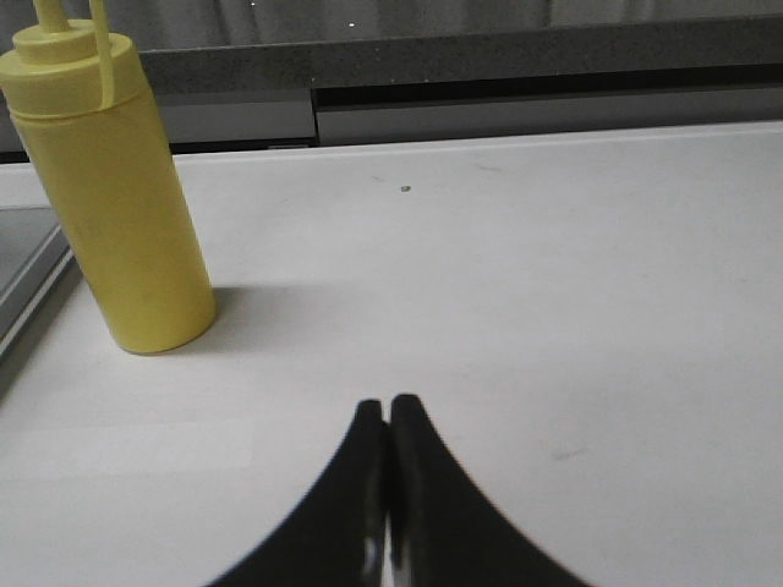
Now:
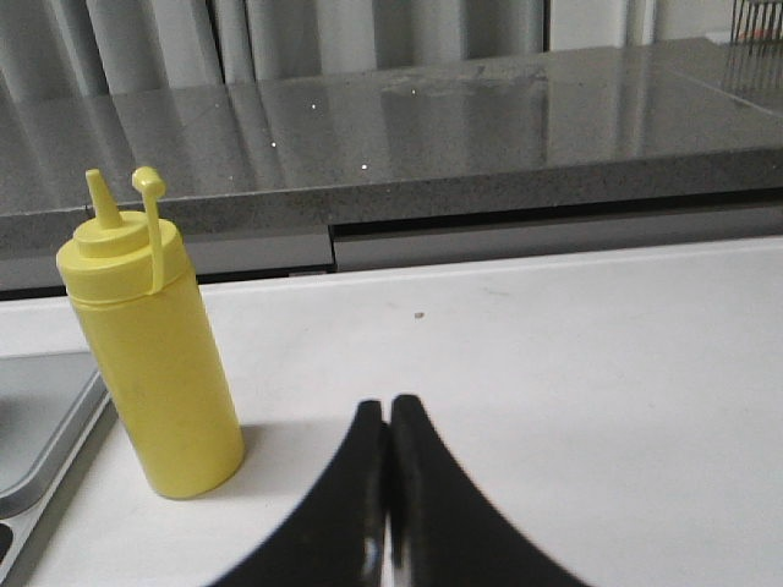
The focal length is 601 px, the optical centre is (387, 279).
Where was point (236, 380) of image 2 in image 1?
[209, 246]
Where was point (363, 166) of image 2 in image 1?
[351, 24]
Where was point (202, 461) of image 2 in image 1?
[169, 314]
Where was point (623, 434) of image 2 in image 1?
[616, 302]
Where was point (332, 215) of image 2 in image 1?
[315, 77]
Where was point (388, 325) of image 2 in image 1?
[373, 197]
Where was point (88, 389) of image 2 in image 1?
[48, 241]
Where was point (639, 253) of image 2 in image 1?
[642, 133]
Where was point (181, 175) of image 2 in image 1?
[150, 29]
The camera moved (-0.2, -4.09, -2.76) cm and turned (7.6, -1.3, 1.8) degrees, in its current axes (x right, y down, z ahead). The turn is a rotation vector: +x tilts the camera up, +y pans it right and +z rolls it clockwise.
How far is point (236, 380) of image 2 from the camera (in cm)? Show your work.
Match in image 1: (209, 246)
Lens distortion: small
Corrected for the turn = (209, 246) rotated by (-7.6, 1.3, -1.8) degrees = (224, 331)
Disparity in y = 331 − 380 = -49 px
Pixels from centre = 331 − 279 = 52 px
Depth = (focal length × move down − pixels from centre × move ahead) / disparity = (601 × (-4.09) − 52 × (-2.76)) / (-49) = (-2458.09 − (-143.52)) / (-49) = -2314.57 / (-49) = 47.2 cm
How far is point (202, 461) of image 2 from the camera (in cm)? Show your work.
Match in image 1: (169, 314)
Lens distortion: small
Corrected for the turn = (169, 314) rotated by (-7.6, 1.3, -1.8) degrees = (183, 401)
Disparity in y = 401 − 461 = -60 px
Pixels from centre = 401 − 279 = 122 px
Depth = (focal length × move down − pixels from centre × move ahead) / disparity = (601 × (-4.09) − 122 × (-2.76)) / (-60) = (-2458.09 − (-336.72)) / (-60) = -2121.37 / (-60) = 35.4 cm
